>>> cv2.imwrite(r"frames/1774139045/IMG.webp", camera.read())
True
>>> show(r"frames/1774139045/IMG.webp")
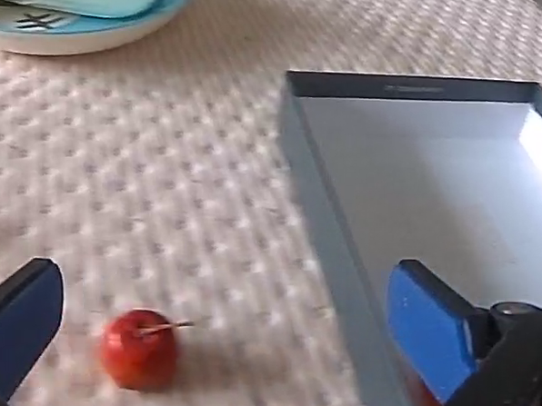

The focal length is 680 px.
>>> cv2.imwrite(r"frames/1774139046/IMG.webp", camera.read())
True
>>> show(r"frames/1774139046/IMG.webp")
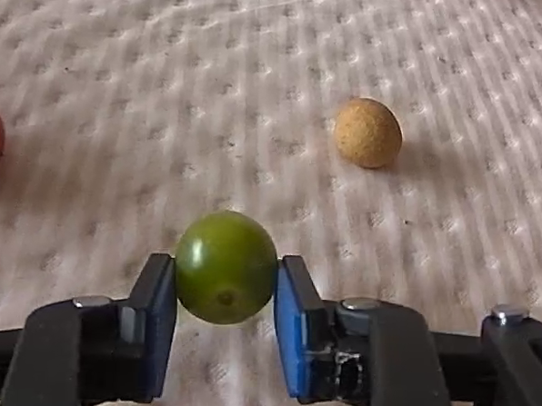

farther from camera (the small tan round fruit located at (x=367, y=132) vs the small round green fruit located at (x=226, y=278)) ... The small tan round fruit.
